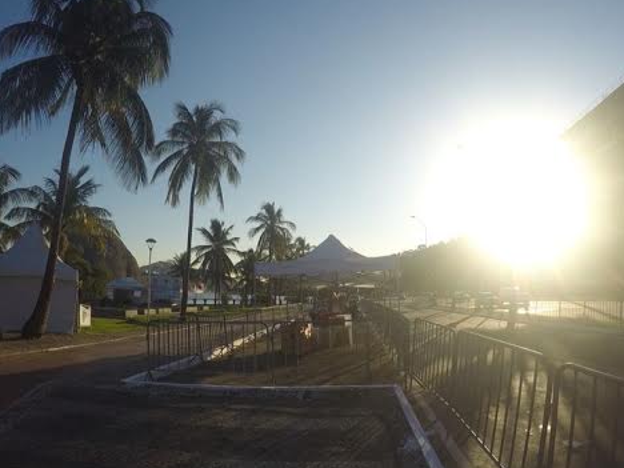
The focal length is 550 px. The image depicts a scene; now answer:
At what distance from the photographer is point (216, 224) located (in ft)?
198

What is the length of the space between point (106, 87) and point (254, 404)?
49.1 ft

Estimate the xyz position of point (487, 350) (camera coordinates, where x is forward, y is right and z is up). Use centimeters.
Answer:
(580, 184, -122)

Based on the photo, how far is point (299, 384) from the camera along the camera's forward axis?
9109 millimetres

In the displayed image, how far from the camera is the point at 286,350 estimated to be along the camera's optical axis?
1212cm

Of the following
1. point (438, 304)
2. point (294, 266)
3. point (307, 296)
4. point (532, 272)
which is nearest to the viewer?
point (294, 266)

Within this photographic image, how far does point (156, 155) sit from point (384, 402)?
1100 inches

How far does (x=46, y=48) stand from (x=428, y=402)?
17554 mm

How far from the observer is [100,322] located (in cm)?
3093

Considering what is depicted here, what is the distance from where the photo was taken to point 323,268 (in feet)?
50.3

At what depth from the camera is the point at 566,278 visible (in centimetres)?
7026

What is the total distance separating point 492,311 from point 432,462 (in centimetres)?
3189

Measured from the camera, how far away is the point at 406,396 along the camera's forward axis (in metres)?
7.97

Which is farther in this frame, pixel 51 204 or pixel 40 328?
pixel 51 204

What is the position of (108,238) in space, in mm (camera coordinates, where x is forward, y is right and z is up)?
(39428, -14461, -298)

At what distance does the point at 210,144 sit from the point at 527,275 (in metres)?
56.6

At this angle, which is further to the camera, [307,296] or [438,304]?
[307,296]

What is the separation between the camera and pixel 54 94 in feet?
61.7

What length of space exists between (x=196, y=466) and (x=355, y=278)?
62.3 ft

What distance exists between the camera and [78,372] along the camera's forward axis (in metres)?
11.5

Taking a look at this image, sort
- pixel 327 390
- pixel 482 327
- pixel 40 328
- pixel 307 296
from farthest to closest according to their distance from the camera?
pixel 307 296 > pixel 482 327 > pixel 40 328 > pixel 327 390

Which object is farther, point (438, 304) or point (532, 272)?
point (532, 272)

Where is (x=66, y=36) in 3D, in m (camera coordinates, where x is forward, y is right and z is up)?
(18.64, -8.27, 6.63)
